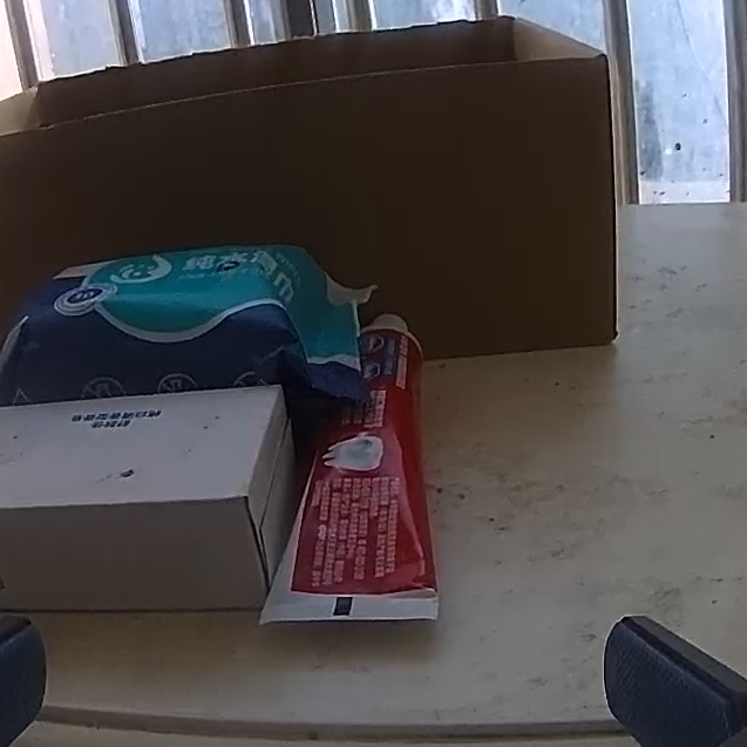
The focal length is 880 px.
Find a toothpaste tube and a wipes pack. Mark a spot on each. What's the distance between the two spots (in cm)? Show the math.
Toothpaste tube: pixel (367, 497), depth ~ 23.0 cm
Wipes pack: pixel (183, 331), depth ~ 25.1 cm
Offset across the image ~ 7.0 cm
Depth offset = 25.1 - 23.0 = 2.1 cm
Total distance = sqrt(offset across the image**2 + depth offset**2) = sqrt(7.0**2 + 2.1**2) = 7.3 cm
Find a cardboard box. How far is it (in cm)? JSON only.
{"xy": [239, 224], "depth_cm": 30.0}
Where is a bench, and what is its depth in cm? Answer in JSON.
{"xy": [746, 459], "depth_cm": 24.5}
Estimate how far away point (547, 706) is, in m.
0.176
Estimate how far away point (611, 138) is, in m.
0.281
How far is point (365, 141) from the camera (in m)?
0.284
